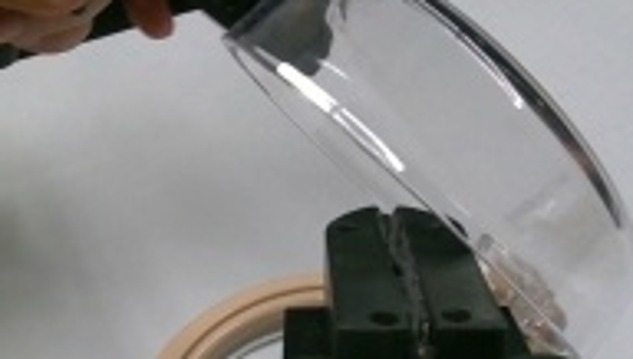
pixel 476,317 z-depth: 0.076 meters.
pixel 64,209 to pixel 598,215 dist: 0.274 meters.
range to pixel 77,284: 0.305 meters.
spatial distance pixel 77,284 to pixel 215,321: 0.165 meters.
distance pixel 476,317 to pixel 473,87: 0.056 meters.
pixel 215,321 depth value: 0.160 meters.
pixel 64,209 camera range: 0.347 meters.
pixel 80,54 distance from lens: 0.477 meters.
